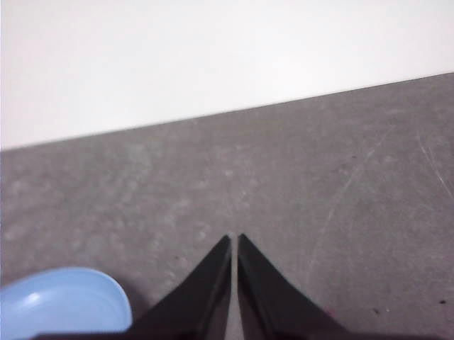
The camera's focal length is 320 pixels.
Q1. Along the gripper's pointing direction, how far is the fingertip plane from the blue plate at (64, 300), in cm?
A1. 15 cm

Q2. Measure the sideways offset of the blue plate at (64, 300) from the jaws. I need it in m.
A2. 0.17 m left

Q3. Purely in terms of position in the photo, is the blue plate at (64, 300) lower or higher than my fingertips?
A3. lower

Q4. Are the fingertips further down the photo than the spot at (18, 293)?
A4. no

